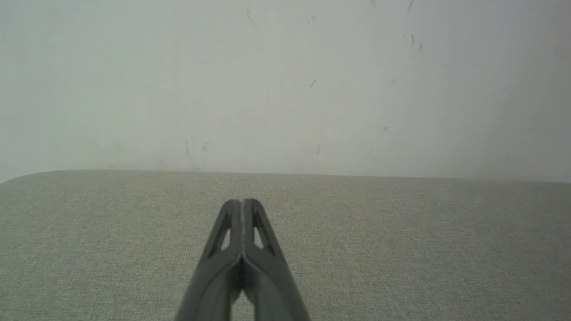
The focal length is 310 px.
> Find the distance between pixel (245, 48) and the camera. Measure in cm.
Approx. 55.5 cm.
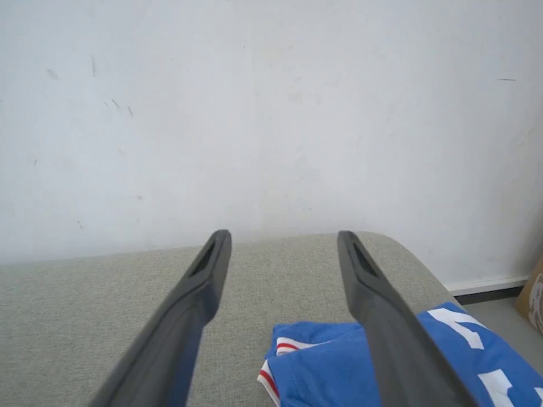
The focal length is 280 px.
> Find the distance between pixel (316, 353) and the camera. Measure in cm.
Approx. 22.9 cm.
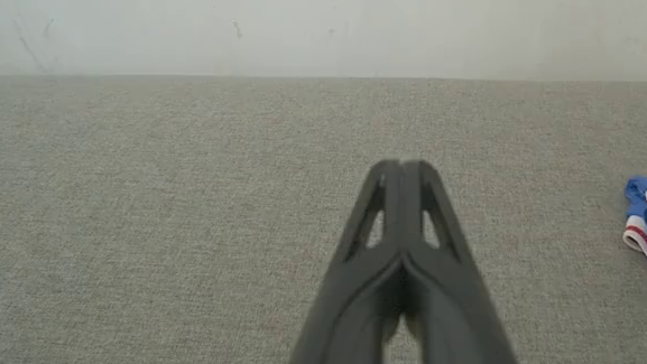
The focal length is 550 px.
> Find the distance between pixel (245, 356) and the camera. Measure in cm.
Approx. 25.8 cm.
